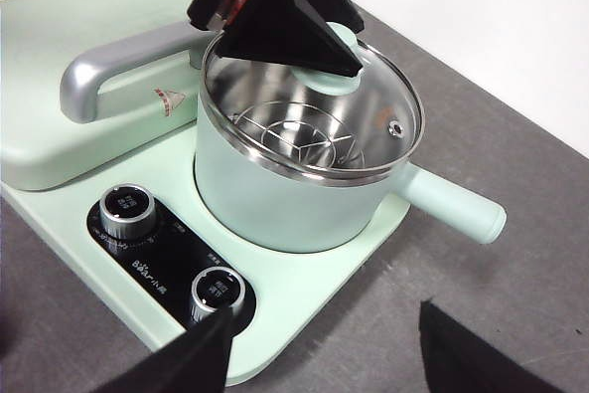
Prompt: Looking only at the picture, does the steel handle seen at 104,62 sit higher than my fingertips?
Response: yes

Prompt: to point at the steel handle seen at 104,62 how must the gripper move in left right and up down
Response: 0.14m left, 0.06m up

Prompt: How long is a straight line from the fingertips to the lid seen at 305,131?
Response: 0.27m

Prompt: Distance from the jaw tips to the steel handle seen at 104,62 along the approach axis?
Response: 0.21m

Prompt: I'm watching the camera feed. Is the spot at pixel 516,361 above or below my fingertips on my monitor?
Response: below

